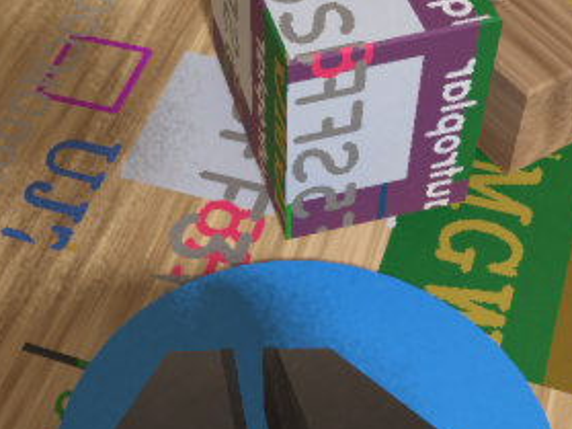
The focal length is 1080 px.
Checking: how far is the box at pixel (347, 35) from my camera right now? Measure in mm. 222
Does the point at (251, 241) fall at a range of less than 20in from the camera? Yes
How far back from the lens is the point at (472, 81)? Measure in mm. 238
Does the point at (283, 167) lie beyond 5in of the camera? Yes
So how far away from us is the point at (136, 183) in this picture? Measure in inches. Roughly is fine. 11
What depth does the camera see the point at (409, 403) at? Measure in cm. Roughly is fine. 23
